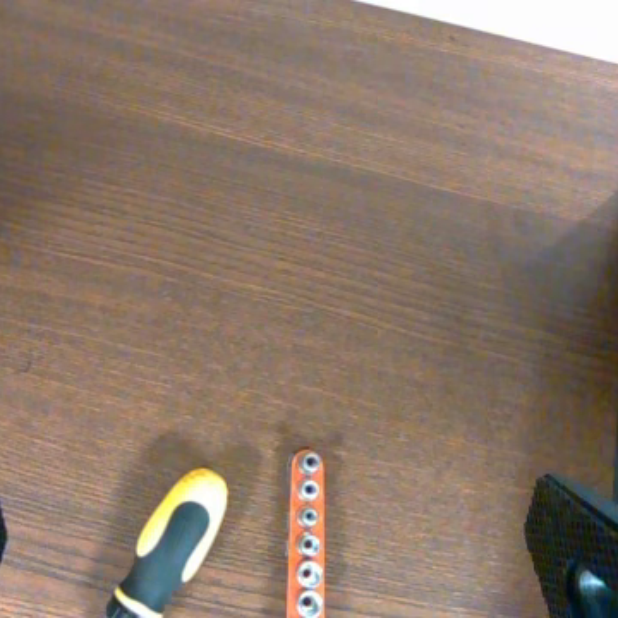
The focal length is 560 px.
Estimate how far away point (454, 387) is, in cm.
31.3
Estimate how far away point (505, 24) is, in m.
0.411
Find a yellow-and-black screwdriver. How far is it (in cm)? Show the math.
Position in the image: (177, 534)
Edge pixels: (140, 534), (199, 564)
Size in pixels = √((199 − 140)² + (564 − 534)²) = 66 px
True size ≈ 3.0 cm
Distance from the camera = focal length × true size / size in pixels = 560 × 3.0 / 66 = 25.5 cm
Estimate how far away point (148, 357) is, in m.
0.304
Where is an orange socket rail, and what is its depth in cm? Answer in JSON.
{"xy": [308, 466], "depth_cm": 27.1}
